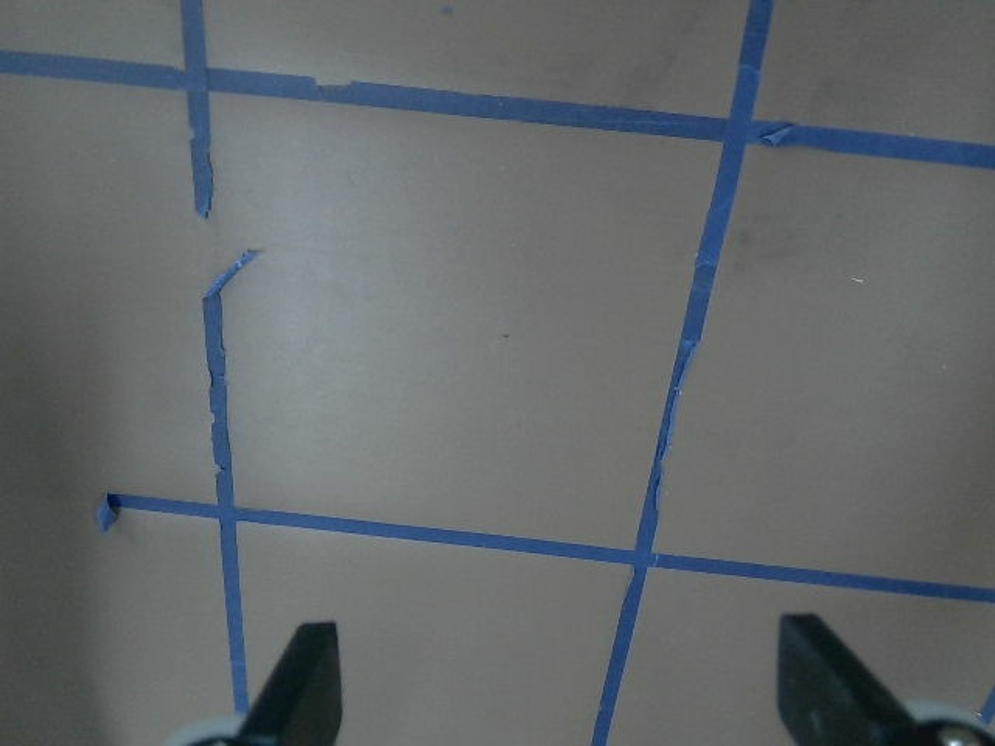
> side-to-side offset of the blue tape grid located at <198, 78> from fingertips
left: 150 millimetres
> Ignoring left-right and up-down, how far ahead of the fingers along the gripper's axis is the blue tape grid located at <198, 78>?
~180 millimetres
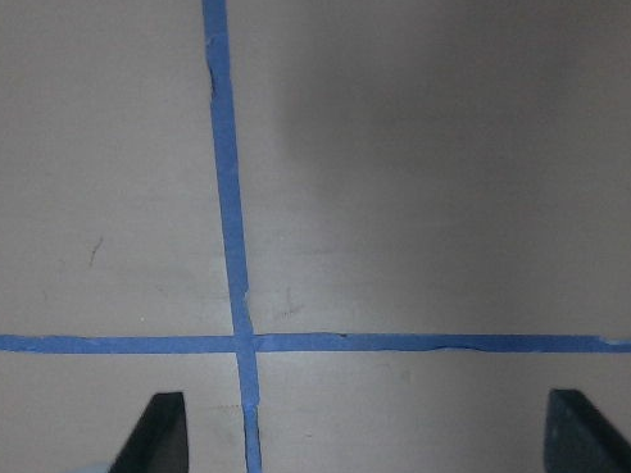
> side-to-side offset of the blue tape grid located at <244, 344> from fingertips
left: 55 millimetres
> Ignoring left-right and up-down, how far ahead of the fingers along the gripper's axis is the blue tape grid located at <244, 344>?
~143 millimetres
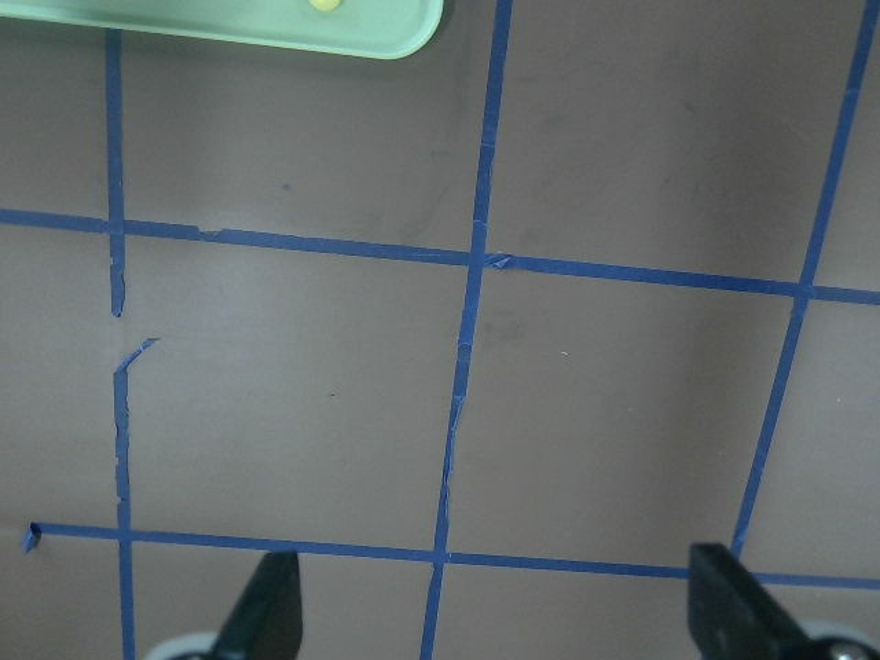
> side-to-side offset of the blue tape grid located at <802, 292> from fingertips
right: 242 millimetres
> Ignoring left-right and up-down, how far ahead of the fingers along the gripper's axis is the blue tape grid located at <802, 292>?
~305 millimetres
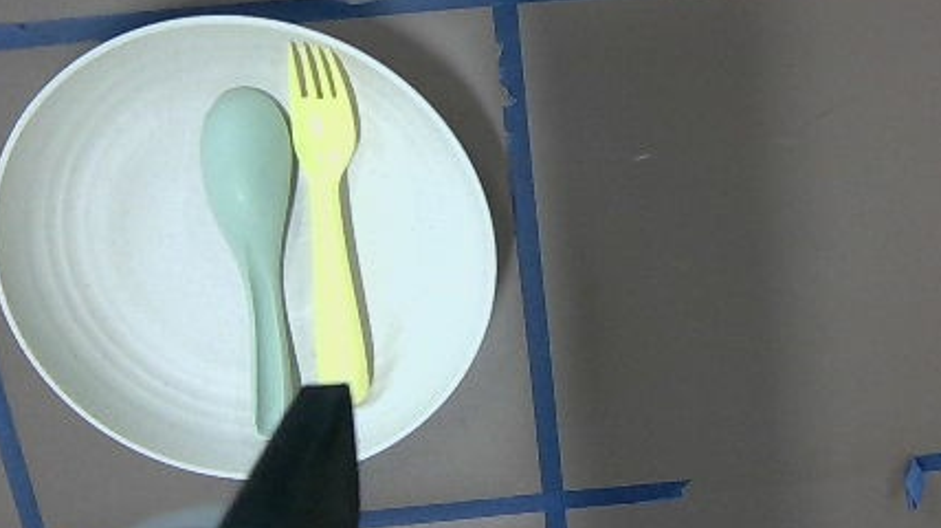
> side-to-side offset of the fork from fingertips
left: 123 millimetres
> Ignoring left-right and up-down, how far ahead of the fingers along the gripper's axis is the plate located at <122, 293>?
~265 millimetres
